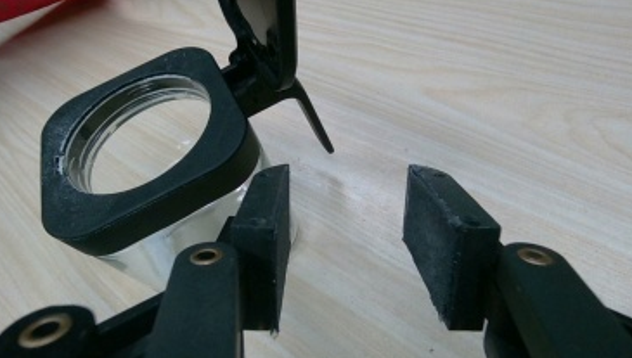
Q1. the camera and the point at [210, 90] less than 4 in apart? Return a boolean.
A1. false

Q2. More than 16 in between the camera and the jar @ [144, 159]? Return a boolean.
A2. false

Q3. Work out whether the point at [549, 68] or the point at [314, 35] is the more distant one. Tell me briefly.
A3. The farther one is the point at [314, 35].

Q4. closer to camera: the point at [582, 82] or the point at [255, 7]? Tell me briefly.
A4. The point at [255, 7] is nearer.

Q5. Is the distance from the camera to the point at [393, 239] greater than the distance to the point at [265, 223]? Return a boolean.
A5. true

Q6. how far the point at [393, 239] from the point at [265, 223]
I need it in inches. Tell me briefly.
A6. roughly 4.7 in

